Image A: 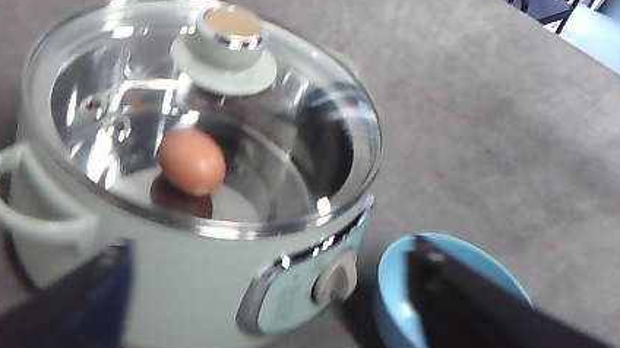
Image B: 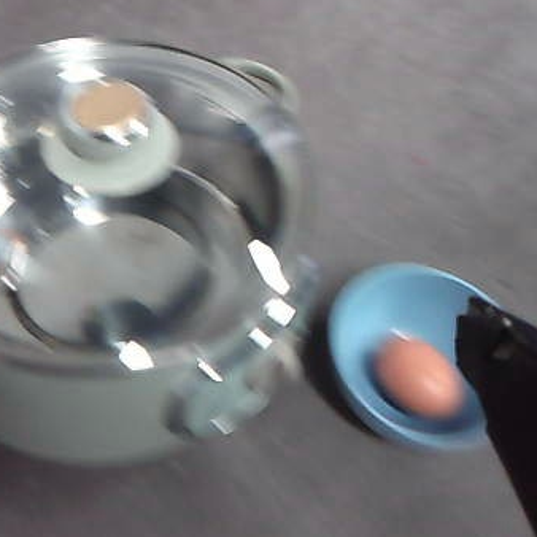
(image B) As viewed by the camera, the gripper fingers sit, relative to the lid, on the right.
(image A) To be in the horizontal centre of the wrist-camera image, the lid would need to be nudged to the right.
